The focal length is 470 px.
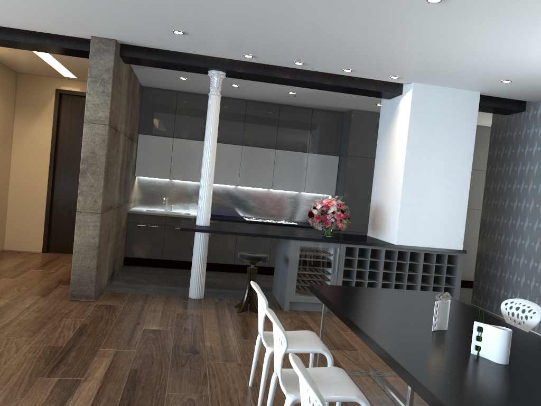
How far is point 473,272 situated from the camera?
865 centimetres

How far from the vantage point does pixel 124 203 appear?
718 centimetres

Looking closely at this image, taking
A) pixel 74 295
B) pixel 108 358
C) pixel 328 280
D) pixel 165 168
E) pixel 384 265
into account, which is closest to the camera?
pixel 108 358

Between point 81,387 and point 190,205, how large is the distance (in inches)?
213

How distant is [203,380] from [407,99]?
427 cm

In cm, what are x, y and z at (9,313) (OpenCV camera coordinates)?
(-261, 111, 468)

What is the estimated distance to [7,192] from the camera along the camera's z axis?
7.88 metres

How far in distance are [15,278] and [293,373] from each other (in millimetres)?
4828

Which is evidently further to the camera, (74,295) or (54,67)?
(54,67)

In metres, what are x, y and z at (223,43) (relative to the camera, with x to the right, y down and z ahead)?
(-0.50, -1.71, 5.03)

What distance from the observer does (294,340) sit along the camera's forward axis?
336cm

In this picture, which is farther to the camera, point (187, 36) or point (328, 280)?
point (328, 280)

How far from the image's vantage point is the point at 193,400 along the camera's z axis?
3.23 meters

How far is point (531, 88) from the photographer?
5.61m

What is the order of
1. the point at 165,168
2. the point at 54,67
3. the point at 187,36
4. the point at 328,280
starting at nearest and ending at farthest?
the point at 187,36
the point at 328,280
the point at 54,67
the point at 165,168

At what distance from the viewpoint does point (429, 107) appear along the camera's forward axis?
5945 millimetres

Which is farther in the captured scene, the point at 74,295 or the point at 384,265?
the point at 384,265

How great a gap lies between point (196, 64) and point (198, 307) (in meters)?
2.95

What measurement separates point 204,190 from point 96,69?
187 centimetres

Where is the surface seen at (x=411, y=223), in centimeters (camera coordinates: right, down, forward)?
(181, 26, 599)

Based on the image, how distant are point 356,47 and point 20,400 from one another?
4138 mm

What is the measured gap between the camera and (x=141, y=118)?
7.96 m

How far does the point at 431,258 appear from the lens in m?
6.21
